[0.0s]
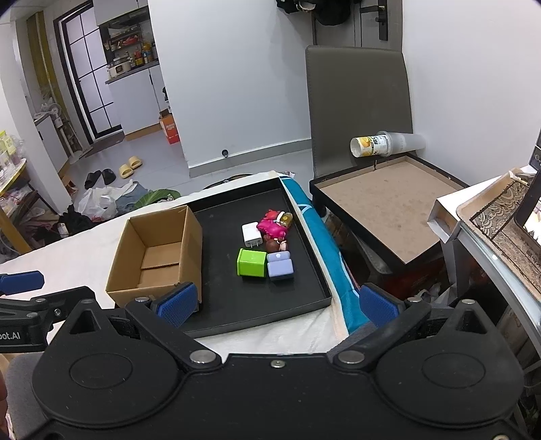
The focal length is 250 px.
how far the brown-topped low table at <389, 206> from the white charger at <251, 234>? 36.2 cm
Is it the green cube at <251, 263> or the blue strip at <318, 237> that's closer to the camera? the green cube
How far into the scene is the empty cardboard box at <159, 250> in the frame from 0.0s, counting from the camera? 55.2 cm
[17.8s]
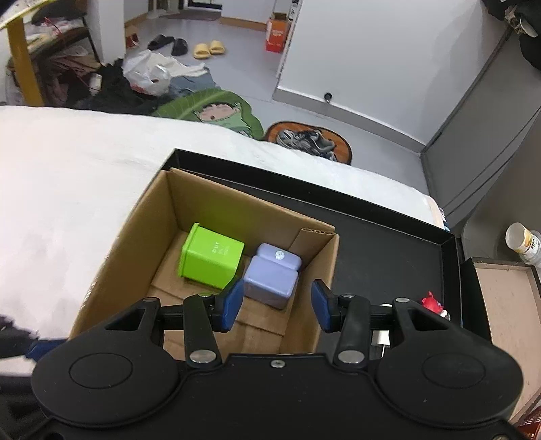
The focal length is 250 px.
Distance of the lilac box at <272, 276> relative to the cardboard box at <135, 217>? 13.0 cm
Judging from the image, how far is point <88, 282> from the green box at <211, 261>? 16.3 cm
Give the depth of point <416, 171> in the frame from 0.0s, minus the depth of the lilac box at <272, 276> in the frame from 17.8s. 51.2 cm
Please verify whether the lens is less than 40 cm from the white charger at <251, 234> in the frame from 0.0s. nope
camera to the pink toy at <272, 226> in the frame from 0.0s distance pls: 53.2 cm
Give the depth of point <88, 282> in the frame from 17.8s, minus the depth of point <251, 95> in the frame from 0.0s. -122.4 cm
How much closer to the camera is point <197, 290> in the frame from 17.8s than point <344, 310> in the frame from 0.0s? 15.9 cm
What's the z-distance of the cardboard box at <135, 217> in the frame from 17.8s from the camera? 17.6 cm
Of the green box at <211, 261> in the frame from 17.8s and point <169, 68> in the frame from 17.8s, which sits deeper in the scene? point <169, 68> in the frame from 17.8s
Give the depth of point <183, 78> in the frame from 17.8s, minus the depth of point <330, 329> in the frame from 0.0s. 79.9 cm
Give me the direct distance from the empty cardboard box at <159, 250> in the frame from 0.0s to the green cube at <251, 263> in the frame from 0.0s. 25.4 cm
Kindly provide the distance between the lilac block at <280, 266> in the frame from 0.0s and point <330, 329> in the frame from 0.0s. 14.3 cm
